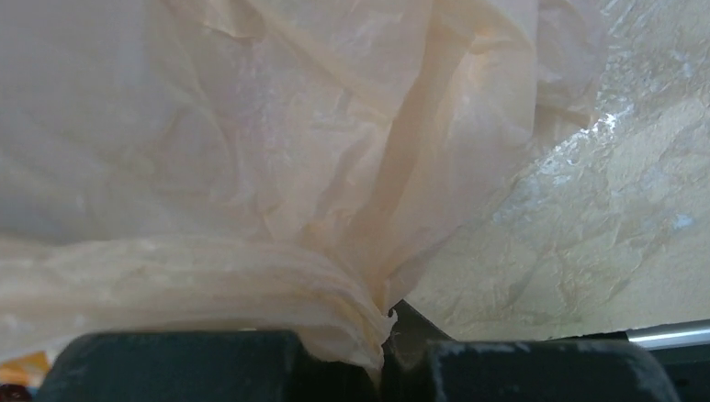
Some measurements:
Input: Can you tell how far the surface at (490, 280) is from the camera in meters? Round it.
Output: Roughly 0.22 m.
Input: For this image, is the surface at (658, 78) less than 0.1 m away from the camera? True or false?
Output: False.
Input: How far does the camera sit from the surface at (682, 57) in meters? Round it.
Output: Roughly 0.16 m.
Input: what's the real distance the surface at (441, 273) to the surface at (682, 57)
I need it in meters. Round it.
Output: Roughly 0.15 m.
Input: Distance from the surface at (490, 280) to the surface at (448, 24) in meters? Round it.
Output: Roughly 0.14 m.
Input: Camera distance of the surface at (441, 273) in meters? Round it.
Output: Roughly 0.23 m.
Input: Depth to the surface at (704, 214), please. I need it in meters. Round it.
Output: Roughly 0.18 m.
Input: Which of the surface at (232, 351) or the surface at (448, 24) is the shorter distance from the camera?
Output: The surface at (232, 351).
